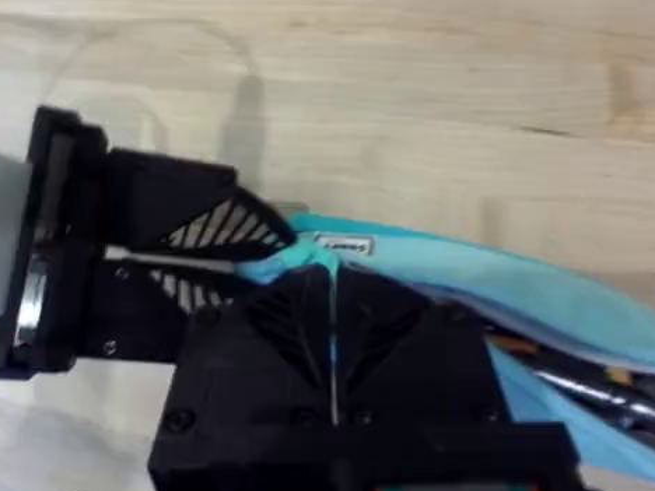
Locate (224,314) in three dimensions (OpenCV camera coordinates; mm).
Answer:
(-29, 19, 144)

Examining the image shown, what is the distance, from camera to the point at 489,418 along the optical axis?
0.11 metres

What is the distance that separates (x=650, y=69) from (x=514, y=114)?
0.266 feet

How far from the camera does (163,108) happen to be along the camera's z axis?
35.7 cm

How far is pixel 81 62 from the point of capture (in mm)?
375

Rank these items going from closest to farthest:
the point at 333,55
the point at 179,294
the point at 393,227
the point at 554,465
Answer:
the point at 554,465
the point at 179,294
the point at 393,227
the point at 333,55

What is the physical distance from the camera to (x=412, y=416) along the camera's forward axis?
0.11 meters

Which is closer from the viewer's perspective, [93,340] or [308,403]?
[308,403]

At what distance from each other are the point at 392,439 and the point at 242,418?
0.03m

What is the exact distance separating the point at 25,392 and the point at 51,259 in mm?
213

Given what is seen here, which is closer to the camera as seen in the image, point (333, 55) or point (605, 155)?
point (605, 155)

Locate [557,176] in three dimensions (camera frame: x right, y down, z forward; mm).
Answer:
(136, -41, 302)

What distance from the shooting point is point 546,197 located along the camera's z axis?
0.30m

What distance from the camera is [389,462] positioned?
3.82 inches

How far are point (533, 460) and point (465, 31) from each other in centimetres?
29.3

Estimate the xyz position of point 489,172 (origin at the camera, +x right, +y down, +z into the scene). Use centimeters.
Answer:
(9.8, -4.4, 31.0)

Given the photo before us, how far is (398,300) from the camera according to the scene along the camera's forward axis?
153mm

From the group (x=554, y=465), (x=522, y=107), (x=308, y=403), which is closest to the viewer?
(x=554, y=465)

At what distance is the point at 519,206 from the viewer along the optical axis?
30.4 cm

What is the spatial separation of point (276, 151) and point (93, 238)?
0.538 feet

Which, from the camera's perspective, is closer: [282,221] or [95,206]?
[95,206]

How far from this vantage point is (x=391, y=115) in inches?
12.84

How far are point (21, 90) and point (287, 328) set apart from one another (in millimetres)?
352
